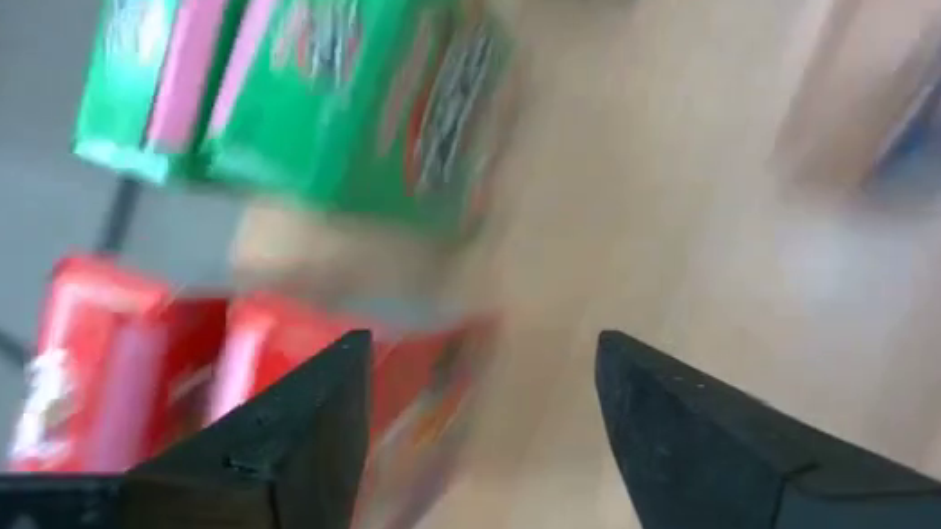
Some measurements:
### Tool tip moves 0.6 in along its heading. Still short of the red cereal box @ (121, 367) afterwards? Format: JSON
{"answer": true}

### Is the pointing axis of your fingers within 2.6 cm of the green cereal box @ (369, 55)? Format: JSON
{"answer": false}

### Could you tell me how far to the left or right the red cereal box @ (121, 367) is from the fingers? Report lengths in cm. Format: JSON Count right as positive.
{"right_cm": -8.8}

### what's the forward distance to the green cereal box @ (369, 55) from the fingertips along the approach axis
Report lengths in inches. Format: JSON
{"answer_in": 1.5}

